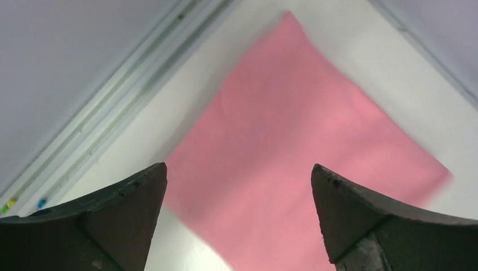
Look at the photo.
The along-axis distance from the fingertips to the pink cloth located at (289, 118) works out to 10 cm.
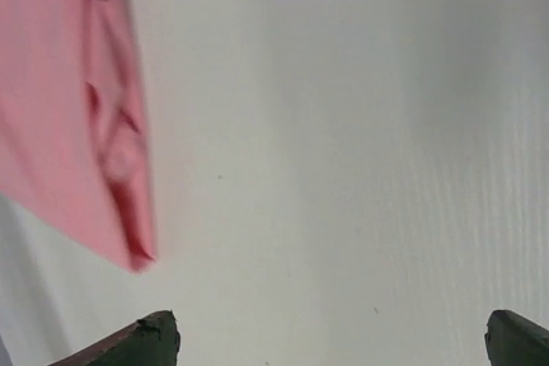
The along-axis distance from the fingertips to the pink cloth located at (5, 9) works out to 30 cm.
